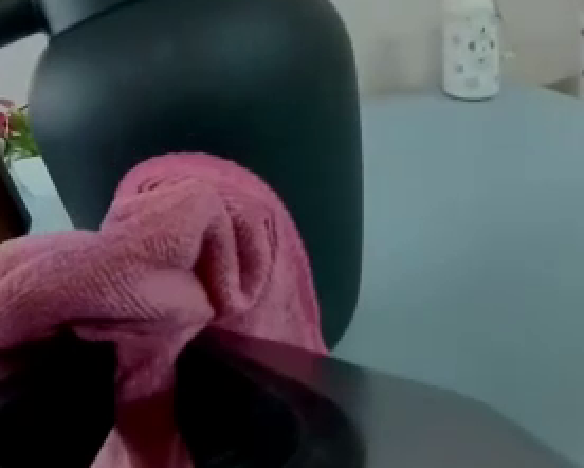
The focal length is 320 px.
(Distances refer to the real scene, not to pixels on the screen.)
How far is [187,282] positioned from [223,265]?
0.010m

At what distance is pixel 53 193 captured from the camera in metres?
0.356

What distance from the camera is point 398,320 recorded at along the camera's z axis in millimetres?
196

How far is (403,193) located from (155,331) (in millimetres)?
260

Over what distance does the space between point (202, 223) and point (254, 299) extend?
0.091 feet

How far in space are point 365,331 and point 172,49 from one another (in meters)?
0.174

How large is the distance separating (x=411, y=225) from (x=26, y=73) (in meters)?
0.509

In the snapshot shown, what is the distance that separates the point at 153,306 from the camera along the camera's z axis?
0.239 ft

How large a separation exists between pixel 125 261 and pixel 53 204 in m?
0.396

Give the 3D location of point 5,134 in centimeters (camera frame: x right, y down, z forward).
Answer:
(-35.5, -11.7, 27.7)

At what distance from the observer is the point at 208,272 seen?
0.083 metres

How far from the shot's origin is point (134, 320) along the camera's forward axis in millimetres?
72

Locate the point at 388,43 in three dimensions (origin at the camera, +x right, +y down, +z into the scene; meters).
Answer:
(0.174, -0.288, 0.483)

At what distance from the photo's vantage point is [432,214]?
268 mm

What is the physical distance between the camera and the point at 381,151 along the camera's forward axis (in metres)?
0.359

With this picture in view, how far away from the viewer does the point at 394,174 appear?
0.319 meters

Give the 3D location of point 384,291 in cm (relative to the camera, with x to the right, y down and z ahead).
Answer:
(5.7, 3.5, 21.4)

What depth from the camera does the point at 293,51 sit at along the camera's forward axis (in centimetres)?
8.2
